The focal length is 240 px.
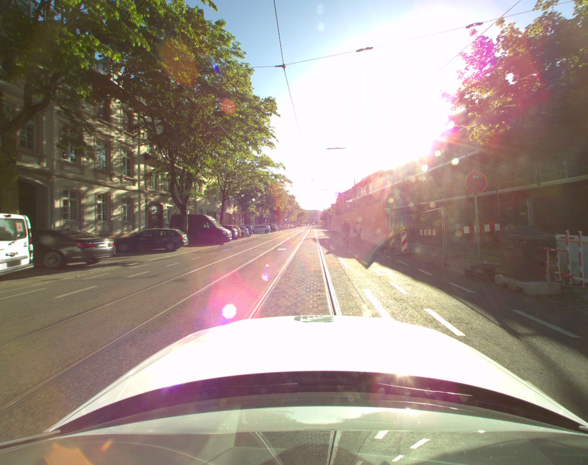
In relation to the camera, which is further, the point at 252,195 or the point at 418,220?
the point at 252,195

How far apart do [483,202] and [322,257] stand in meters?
13.6

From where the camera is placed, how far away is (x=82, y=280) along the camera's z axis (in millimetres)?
7776

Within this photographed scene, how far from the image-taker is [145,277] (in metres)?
7.70

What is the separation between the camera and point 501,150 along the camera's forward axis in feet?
29.1

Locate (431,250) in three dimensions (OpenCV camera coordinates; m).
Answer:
(7.46, 0.95, 12.73)

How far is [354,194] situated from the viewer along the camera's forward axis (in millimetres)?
50799

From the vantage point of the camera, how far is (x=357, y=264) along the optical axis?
9.05 meters

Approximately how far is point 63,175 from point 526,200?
2317 centimetres

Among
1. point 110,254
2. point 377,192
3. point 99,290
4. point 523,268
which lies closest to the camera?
point 523,268

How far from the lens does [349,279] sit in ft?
21.8

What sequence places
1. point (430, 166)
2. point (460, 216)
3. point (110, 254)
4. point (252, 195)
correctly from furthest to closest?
point (252, 195) > point (430, 166) > point (460, 216) > point (110, 254)

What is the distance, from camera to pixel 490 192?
47.3ft

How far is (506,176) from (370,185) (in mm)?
26350

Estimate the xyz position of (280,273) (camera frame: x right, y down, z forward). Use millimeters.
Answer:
(-371, 1251, 7662)

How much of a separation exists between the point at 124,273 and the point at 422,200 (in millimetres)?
23010

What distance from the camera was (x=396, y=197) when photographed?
30417mm

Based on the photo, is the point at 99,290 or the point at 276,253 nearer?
the point at 99,290

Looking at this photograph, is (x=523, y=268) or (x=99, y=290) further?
(x=99, y=290)

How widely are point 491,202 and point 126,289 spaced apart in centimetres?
2027

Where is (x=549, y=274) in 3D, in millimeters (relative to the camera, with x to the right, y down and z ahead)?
(5411, 876, 4813)

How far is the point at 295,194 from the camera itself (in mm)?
72124

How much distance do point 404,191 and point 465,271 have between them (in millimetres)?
23703
